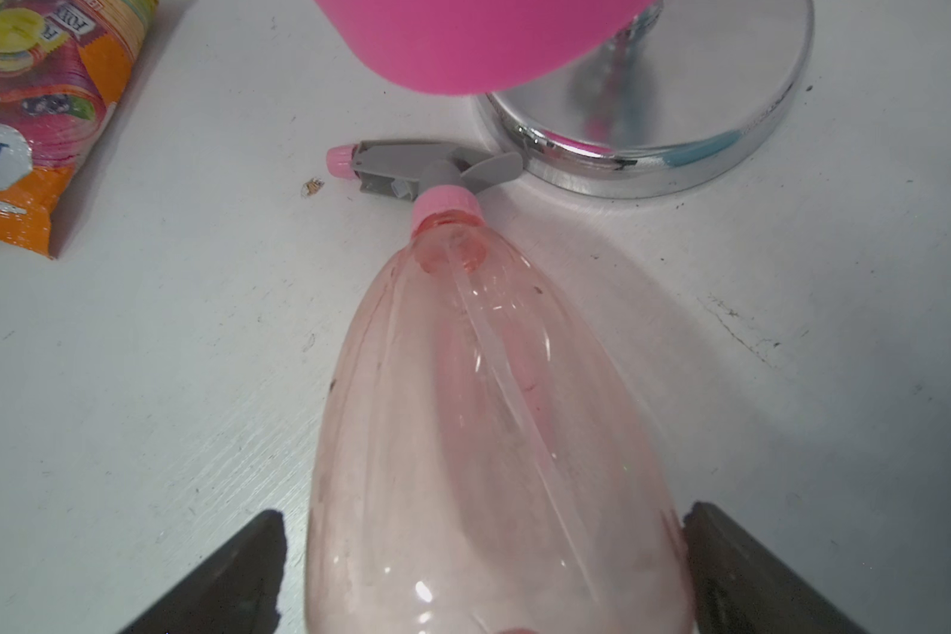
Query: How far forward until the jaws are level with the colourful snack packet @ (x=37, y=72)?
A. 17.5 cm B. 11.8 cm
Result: A. 17.5 cm
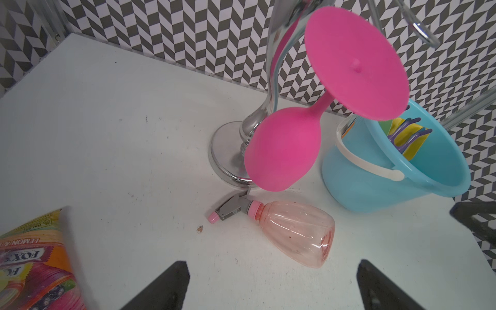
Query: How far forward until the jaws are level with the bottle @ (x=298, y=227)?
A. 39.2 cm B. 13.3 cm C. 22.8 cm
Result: B. 13.3 cm
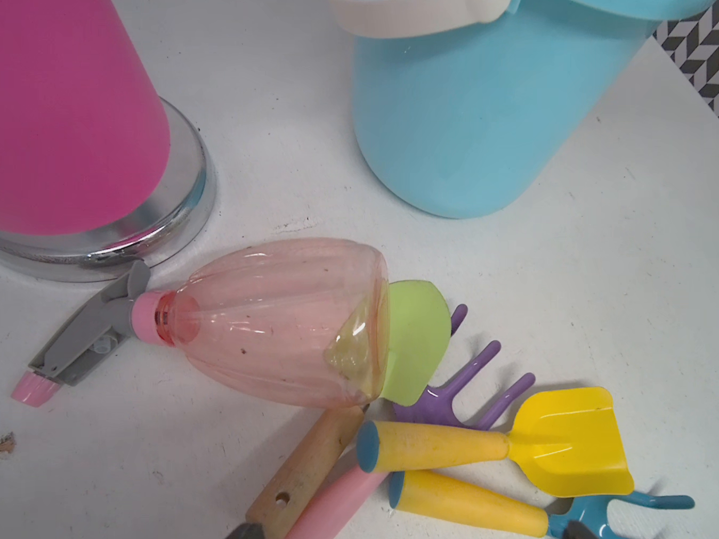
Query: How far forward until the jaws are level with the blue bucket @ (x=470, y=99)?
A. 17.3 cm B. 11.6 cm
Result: A. 17.3 cm
